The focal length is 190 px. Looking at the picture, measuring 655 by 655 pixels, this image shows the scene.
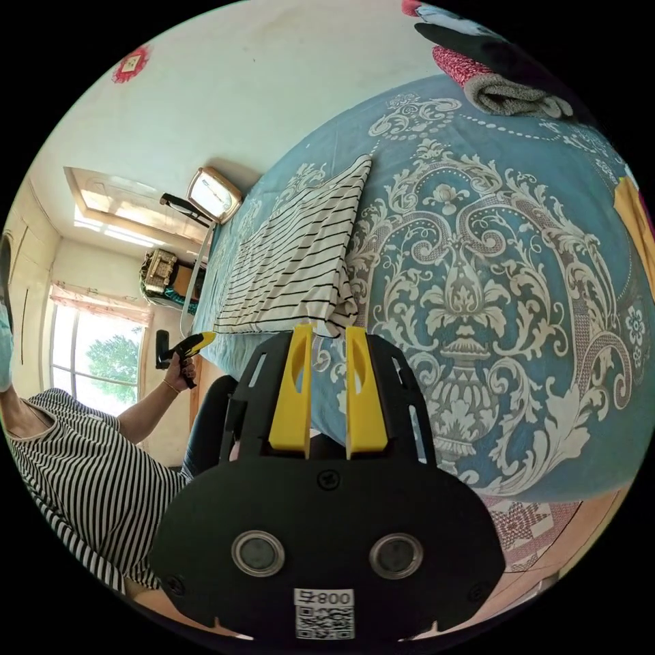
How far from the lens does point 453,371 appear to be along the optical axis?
157 millimetres

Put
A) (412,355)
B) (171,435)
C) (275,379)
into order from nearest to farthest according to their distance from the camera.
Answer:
(275,379) → (412,355) → (171,435)

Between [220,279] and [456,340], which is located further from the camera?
[220,279]

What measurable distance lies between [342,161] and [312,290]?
37.4 cm

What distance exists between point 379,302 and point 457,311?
0.094 meters

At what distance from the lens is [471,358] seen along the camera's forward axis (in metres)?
0.148

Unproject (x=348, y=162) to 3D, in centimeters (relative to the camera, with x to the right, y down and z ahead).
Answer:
(5.1, -40.4, 34.6)

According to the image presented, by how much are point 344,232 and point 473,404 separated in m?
0.284

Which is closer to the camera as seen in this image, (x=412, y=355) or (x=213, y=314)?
(x=412, y=355)

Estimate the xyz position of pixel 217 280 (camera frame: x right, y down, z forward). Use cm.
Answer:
(-56.7, -27.6, 88.5)

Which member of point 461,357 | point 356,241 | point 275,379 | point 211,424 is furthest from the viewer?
point 211,424

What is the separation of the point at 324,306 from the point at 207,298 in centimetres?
98.2

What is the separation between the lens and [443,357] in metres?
0.167

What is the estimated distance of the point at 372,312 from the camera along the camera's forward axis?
0.236 m

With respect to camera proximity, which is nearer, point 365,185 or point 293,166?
point 365,185

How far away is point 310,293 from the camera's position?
28.0 cm

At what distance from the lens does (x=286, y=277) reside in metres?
0.355

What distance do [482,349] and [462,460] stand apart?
0.105 m

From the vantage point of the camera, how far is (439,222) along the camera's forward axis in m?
0.191

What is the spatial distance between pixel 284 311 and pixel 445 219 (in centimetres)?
27.4

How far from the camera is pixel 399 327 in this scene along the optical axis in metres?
0.206

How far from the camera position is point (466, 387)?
14.5 cm

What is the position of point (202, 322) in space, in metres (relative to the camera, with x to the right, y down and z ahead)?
(-0.674, -0.058, 0.917)
